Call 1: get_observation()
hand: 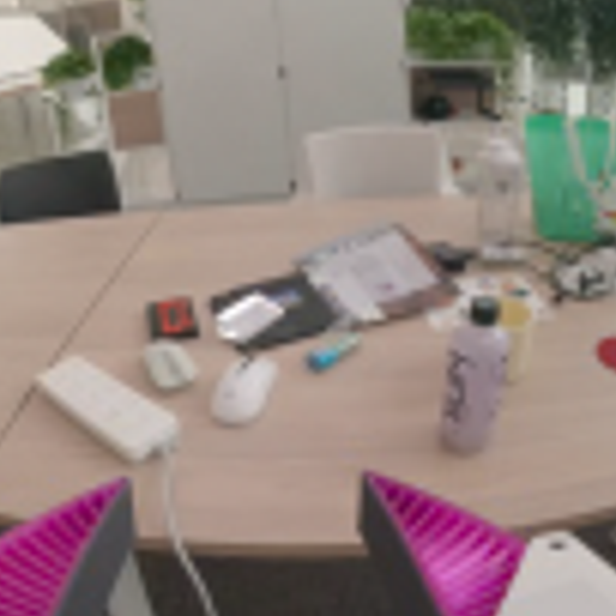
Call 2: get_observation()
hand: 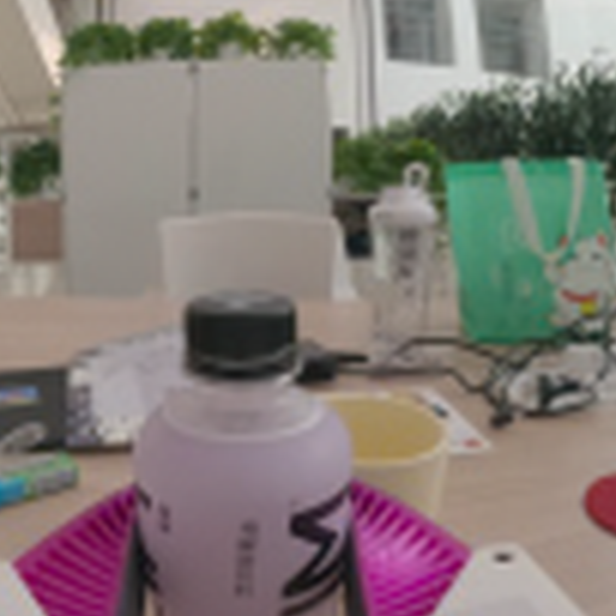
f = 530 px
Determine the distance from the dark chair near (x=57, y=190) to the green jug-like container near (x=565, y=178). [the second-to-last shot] about 61.7 inches
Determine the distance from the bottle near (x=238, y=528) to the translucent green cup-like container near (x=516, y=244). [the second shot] about 26.1 inches
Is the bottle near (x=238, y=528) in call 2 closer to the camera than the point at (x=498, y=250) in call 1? yes
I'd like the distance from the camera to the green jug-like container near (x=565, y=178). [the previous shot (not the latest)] about 38.2 inches
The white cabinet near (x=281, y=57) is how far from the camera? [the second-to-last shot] about 117.0 inches
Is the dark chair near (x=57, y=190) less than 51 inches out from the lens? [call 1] no
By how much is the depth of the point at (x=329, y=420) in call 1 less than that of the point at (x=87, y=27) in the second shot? 79.8 inches
